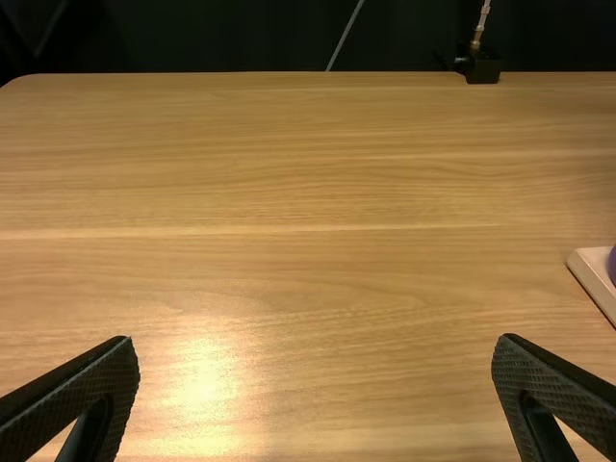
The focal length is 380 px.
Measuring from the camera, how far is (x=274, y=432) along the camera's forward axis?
0.195 metres

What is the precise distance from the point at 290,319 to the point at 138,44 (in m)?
0.508

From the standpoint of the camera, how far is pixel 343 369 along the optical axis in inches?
8.72

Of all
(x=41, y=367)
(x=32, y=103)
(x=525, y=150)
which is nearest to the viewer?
(x=41, y=367)

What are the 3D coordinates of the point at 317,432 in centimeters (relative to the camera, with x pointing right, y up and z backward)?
(0.3, -10.6, -19.6)

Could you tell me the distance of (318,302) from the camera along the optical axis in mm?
257

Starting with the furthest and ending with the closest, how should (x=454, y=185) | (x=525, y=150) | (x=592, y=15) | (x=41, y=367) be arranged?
1. (x=592, y=15)
2. (x=525, y=150)
3. (x=454, y=185)
4. (x=41, y=367)

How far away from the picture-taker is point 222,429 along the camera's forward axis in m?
0.196

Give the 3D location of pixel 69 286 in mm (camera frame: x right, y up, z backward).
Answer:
(-171, -41, -265)

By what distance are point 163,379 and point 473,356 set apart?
0.185 m

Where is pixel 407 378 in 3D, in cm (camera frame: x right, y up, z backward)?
(5.6, -8.7, -21.8)

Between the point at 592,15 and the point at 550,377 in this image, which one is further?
the point at 592,15

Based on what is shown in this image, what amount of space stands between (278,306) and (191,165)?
199mm

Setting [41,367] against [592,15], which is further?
[592,15]

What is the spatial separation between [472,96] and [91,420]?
559 millimetres

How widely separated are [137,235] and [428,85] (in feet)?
1.463

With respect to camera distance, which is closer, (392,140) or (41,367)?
(41,367)

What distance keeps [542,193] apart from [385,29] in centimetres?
34.9

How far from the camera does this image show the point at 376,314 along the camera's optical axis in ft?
0.824

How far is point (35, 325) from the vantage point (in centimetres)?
24.0

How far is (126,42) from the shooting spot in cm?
54.8

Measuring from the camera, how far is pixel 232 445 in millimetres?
190

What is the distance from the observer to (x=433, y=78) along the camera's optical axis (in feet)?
1.840
